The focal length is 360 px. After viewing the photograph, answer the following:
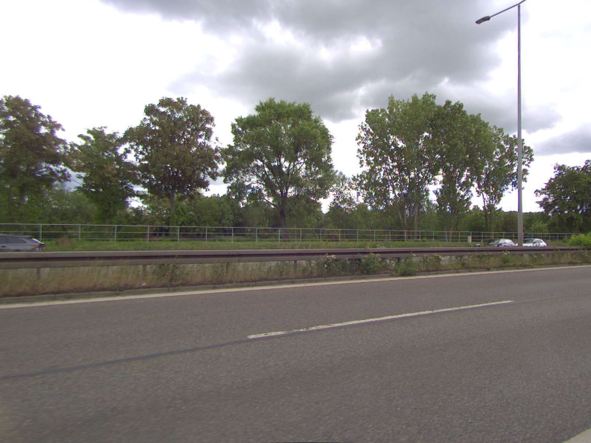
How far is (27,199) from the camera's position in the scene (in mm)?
32268

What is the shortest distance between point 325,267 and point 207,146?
850 inches

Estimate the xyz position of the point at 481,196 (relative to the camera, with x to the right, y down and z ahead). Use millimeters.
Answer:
(26329, -3440, 50419)

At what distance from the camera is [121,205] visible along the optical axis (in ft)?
99.0

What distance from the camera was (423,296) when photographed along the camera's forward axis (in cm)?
732

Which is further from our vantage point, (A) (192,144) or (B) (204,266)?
(A) (192,144)

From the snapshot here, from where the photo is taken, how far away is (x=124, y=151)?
32.5 meters

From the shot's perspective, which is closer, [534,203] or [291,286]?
[291,286]

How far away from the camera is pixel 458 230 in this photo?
50120 millimetres

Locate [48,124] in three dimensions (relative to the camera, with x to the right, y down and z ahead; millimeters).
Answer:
(-17457, -6575, 26510)

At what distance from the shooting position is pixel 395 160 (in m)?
44.7

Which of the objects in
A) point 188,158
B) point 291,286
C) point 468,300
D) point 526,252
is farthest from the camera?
point 188,158

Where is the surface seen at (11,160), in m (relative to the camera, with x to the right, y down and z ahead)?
(-19.49, -4.00, 25.85)

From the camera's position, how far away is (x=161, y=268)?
8364 millimetres

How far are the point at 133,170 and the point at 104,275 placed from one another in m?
25.4

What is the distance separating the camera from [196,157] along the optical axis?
2809 cm

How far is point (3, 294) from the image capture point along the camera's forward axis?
668cm

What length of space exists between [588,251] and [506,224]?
39755 mm

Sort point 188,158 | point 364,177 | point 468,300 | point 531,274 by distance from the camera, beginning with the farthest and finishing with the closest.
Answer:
point 364,177 > point 188,158 > point 531,274 > point 468,300

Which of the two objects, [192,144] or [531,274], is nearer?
[531,274]

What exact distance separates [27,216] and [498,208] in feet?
170

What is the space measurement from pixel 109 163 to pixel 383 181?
1312 inches

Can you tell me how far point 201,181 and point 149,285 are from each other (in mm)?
22915
